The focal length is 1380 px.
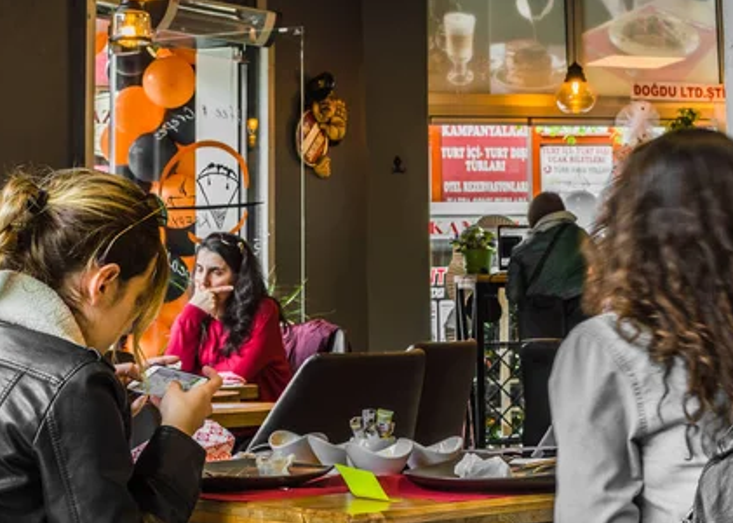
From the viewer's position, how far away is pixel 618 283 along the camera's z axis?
1.91m

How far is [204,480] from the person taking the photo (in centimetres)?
224

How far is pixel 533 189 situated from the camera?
11.2 metres

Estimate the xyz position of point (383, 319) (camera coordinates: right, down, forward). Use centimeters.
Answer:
(12, 40, 948)

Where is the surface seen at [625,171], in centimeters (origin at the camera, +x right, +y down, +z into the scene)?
(37, -13, 196)

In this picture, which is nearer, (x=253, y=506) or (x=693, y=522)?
(x=693, y=522)

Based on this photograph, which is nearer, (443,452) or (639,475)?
(639,475)

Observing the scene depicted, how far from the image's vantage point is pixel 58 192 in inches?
79.4

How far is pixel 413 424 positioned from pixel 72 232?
1.94 meters

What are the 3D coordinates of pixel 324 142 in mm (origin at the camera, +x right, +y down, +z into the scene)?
(-271, -774, 8975)

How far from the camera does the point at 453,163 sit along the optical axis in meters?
10.9

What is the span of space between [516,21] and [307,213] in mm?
2746

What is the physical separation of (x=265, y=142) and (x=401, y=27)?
178 cm

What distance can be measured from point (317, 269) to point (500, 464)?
21.9ft

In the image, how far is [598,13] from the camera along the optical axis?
10.6 m

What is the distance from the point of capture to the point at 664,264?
1.89 m

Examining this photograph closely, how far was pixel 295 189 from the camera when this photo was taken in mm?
8729

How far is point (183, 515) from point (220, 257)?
349cm

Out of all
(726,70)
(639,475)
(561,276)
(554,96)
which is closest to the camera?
(639,475)

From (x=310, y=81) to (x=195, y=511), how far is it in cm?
697

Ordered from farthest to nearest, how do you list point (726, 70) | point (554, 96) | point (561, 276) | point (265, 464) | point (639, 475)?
point (554, 96)
point (561, 276)
point (726, 70)
point (265, 464)
point (639, 475)

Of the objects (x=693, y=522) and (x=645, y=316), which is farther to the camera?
(x=645, y=316)

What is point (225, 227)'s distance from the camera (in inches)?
317
